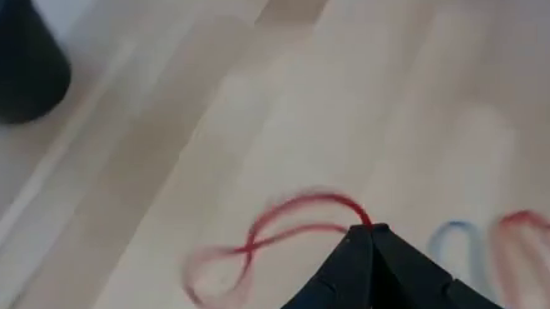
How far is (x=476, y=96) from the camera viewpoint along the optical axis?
320 mm

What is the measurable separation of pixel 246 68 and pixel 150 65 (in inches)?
3.11

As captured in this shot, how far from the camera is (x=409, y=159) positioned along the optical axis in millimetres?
306

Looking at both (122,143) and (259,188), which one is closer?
(259,188)

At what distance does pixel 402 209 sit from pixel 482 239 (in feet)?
0.204

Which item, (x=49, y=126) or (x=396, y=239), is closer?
(x=396, y=239)

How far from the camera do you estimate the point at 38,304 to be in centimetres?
29.1

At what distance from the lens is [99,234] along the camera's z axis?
1.001ft

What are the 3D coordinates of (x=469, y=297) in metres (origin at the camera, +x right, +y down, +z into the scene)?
(0.032, 0.024, 0.063)

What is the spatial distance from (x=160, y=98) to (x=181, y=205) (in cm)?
9.2

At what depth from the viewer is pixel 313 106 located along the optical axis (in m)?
0.328

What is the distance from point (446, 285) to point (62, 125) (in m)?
0.338

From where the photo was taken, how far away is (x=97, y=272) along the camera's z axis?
0.970 ft

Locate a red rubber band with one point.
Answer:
[251, 247]

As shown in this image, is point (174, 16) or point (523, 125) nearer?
point (523, 125)

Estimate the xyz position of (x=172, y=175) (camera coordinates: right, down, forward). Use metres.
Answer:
(-0.077, 0.017, 0.317)

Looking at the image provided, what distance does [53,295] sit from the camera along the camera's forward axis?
11.51 inches

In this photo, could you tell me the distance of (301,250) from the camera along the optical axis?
0.289m
